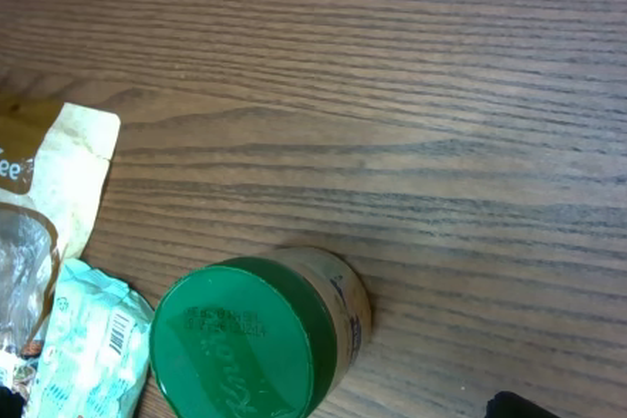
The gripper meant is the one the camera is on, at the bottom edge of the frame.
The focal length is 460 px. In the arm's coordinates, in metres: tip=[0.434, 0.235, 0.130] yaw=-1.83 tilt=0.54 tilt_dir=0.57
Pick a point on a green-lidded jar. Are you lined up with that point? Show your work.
Green-lidded jar: pixel (260, 326)
Spot straight below the gripper: (381, 300)
Error right in the picture ≈ -0.025 m
Error up in the picture ≈ 0.004 m
Picture right, in the arm's axes = (cos(yaw), sin(yaw)) = (cos(-1.83), sin(-1.83)) = (-0.256, -0.967)
Picture up, in the arm's axes = (-sin(yaw), cos(yaw)) = (0.967, -0.256)
Move = error right * picture right + error up * picture up = -0.025 * (-0.256, -0.967) + 0.004 * (0.967, -0.256) = (0.010, 0.023) m
Goal = tip + move = (0.434, 0.235) + (0.010, 0.023) = (0.444, 0.258) m
Length of the move = sqrt(0.010^2 + 0.023^2) = 0.025 m
Lined up (within 0.02 m)? 0.025 >= 0.02, so no
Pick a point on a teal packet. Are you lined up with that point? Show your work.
Teal packet: pixel (93, 366)
Spot straight below the gripper: (381, 300)
Error right in the picture ≈ -0.166 m
Error up in the picture ≈ -0.052 m
Picture right, in the arm's axes = (cos(yaw), sin(yaw)) = (cos(-1.83), sin(-1.83)) = (-0.256, -0.967)
Picture up, in the arm's axes = (-sin(yaw), cos(yaw)) = (0.967, -0.256)
Move = error right * picture right + error up * picture up = -0.166 * (-0.256, -0.967) + (-0.052) * (0.967, -0.256) = (-0.008, 0.174) m
Goal = tip + move = (0.434, 0.235) + (-0.008, 0.174) = (0.426, 0.409) m
Length of the move = sqrt((-0.008)^2 + 0.174^2) = 0.174 m
Lined up (within 0.02 m)? 0.174 >= 0.02, so no
